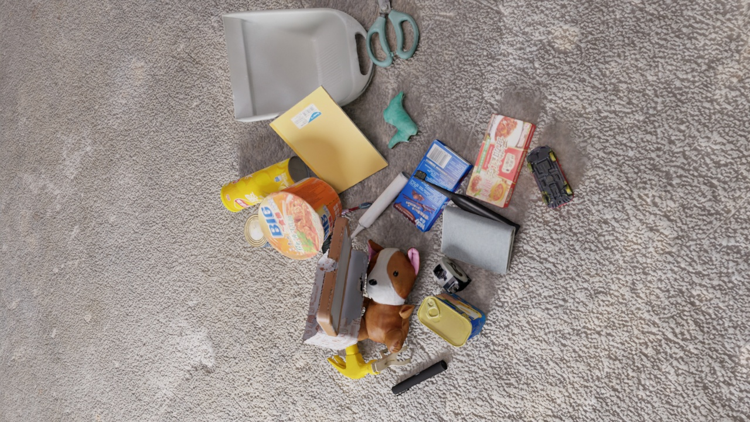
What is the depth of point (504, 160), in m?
0.93
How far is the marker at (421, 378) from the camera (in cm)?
104.6
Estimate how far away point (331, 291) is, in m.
0.90
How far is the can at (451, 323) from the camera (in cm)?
97.1
